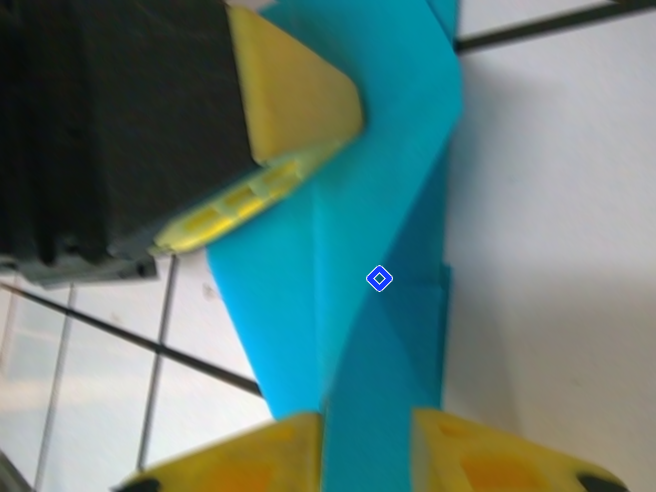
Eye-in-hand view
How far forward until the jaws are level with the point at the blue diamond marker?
About 2.8cm.
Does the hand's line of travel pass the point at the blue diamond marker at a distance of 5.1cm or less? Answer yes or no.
Yes.
